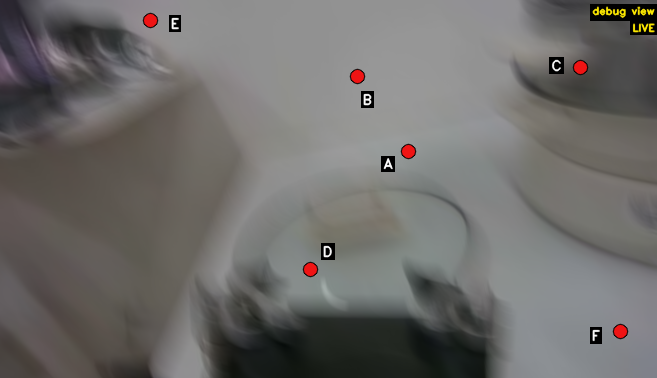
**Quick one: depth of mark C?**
28 cm

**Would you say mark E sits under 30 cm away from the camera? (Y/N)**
N

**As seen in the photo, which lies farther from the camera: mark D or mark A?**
mark A

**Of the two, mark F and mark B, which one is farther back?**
mark B

